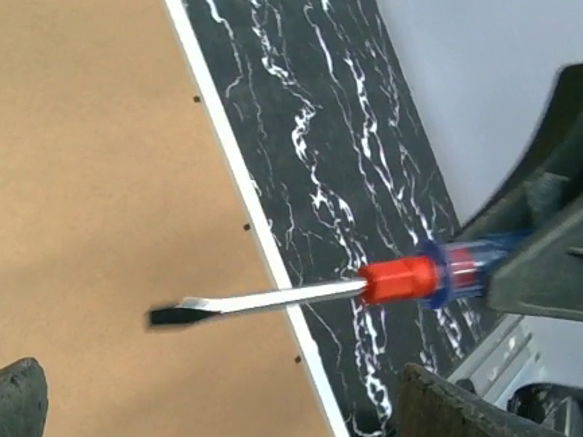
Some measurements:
Q: Quick one: lateral offset from the jaws to the screwdriver, in inches? Answer in JSON. Positive means right.
A: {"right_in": 2.8}
Q: How far is the screwdriver in front of your fingers, counting only the direction they point, in inches? Answer in JSON.
A: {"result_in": 1.8}
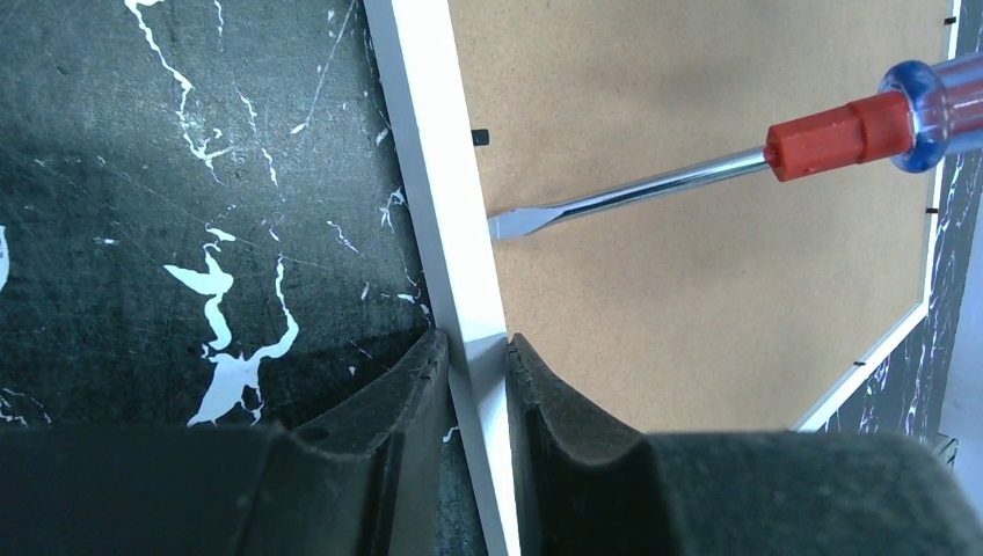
Q: Quick one: lateral offset from the jaws to the screwdriver, in inches? Answer in JSON. Positive means right.
A: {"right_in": 3.6}
Q: How far is the brown board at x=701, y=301 in front of your fingers, counting only the direction they point, in inches? Answer in JSON.
A: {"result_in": 2.0}
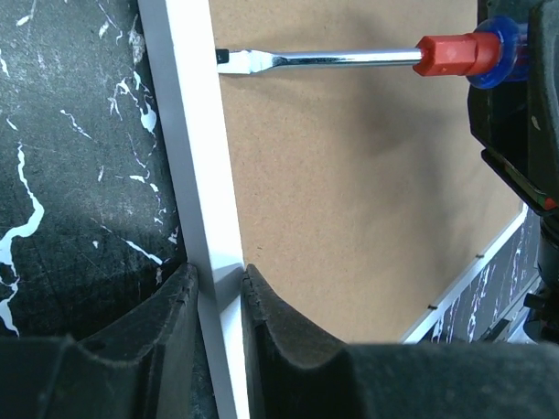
Q: Quick one: lateral offset from the jaws to the screwdriver, in inches? Answer in JSON. Use signs: + is right.
A: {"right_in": 3.7}
Q: How far is the screwdriver in front of your fingers, counting only the direction they point, in inches? Answer in JSON.
A: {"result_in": 2.0}
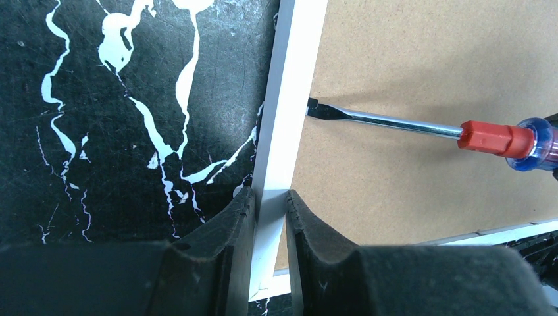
Q: Quick one: lateral offset from the jaws to the screwdriver, in inches? Answer in JSON. Positive means right.
A: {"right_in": 4.9}
Q: How far is the screwdriver in front of your fingers, counting only the direction they point, in inches? Answer in JSON.
A: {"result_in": 0.5}
